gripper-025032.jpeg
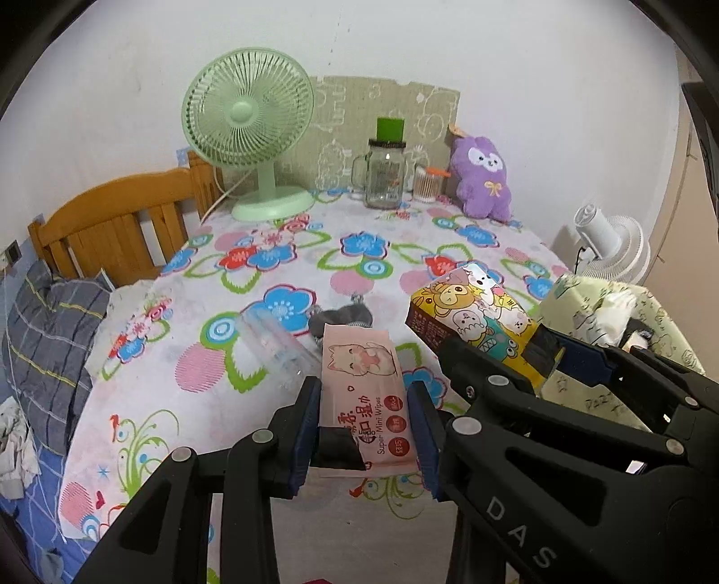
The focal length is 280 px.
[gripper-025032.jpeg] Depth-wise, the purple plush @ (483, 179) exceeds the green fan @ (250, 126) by 184 mm.
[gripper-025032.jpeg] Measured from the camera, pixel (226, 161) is 365 mm away.
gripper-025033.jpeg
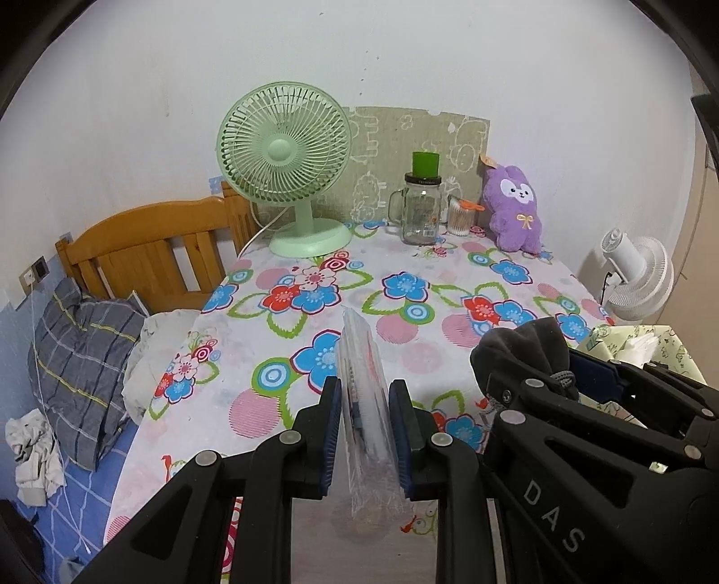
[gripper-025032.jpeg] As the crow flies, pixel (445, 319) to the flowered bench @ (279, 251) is 328 mm.
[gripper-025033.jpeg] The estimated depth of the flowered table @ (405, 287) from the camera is 426 mm.
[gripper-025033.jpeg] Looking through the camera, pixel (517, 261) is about 505 mm away.
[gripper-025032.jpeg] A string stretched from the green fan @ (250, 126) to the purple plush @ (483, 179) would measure 467 mm.
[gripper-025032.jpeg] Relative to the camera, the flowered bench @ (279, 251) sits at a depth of 391 mm.
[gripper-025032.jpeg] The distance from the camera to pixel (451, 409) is 215 mm.
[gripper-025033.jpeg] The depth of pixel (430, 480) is 62 mm.
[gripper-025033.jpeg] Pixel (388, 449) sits 86 mm from the camera.
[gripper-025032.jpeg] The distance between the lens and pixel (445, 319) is 120 mm.
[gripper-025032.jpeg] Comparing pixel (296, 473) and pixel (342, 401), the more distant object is pixel (342, 401).
